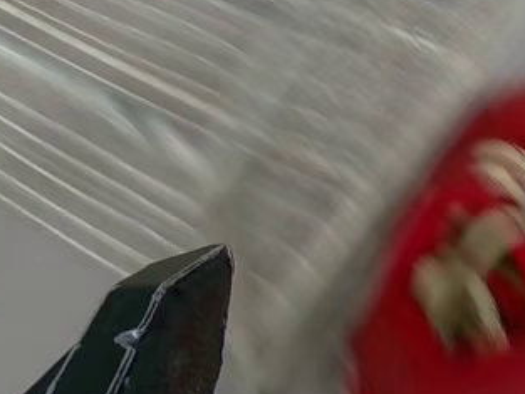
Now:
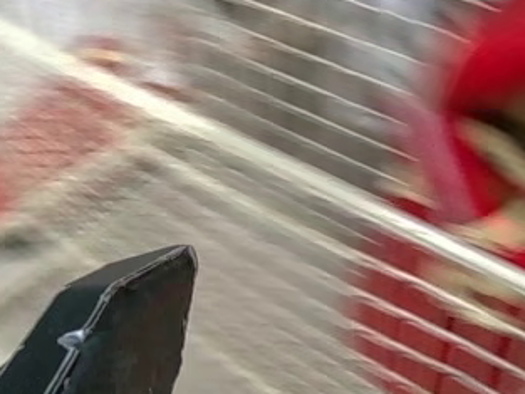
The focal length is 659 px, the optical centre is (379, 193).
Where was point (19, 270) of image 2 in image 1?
out of view
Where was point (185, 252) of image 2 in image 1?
on the gripper
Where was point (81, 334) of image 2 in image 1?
on the gripper
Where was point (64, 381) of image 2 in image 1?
on the gripper
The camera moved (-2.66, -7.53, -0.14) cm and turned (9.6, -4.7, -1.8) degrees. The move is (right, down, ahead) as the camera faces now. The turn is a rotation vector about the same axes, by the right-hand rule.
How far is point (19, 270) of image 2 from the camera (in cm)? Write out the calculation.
Match in image 1: out of view, so can't triangulate
Depth ~ 31.9 cm
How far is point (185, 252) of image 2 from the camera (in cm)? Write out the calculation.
Match in image 1: it moves with the camera, so can't triangulate
Depth ~ 9.7 cm
